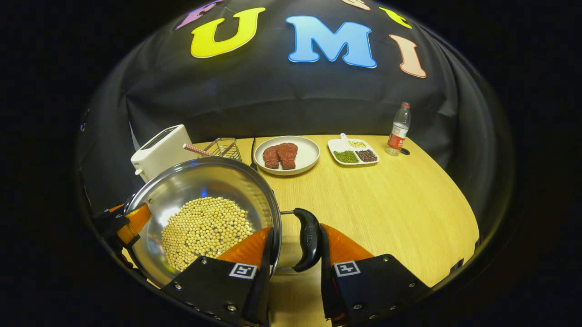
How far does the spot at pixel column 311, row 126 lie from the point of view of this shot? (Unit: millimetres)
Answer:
582
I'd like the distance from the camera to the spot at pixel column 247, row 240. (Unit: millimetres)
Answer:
104
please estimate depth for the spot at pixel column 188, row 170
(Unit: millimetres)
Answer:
225
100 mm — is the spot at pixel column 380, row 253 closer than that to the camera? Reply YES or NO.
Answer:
NO
